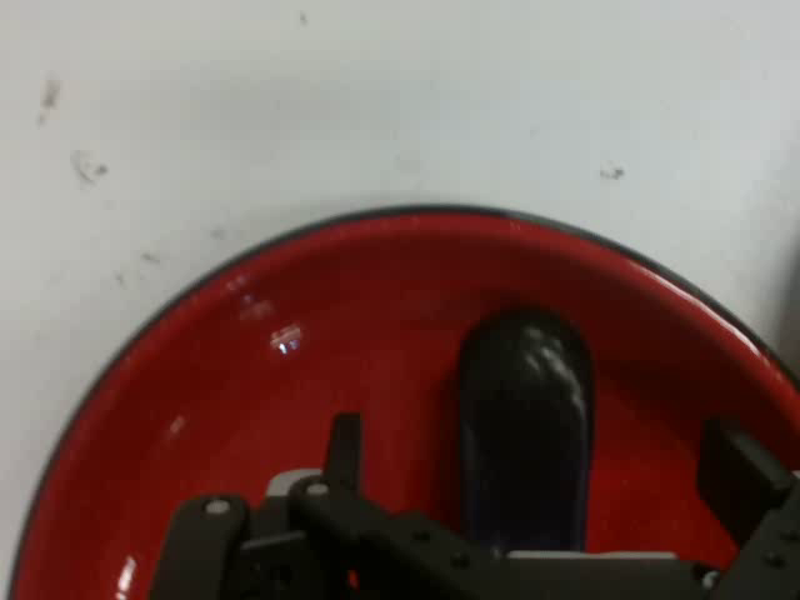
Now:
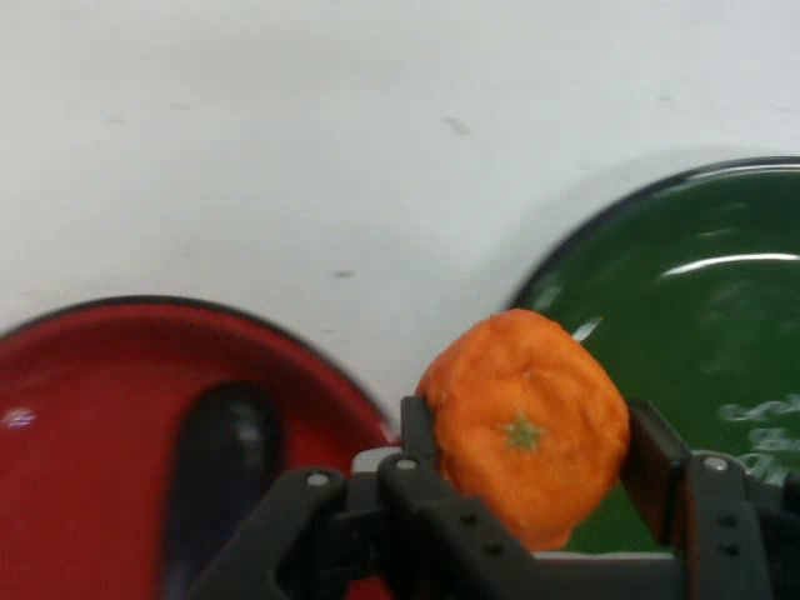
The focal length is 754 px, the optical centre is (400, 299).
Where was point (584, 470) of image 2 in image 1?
out of view
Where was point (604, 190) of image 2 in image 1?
out of view
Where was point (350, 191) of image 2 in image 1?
[601, 76]
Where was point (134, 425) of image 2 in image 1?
[370, 376]
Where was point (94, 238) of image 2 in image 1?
[289, 162]
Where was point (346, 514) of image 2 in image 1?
moved
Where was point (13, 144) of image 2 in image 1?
[177, 64]
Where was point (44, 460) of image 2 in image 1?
[263, 426]
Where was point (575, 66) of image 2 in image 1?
out of view
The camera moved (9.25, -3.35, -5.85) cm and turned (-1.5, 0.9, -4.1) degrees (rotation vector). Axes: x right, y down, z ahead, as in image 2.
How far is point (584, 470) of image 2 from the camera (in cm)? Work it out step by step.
Match in image 1: out of view, so can't triangulate
Depth ≈ 16.0 cm
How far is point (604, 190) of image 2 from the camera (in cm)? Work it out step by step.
Match in image 1: out of view, so can't triangulate
Depth ≈ 30.8 cm
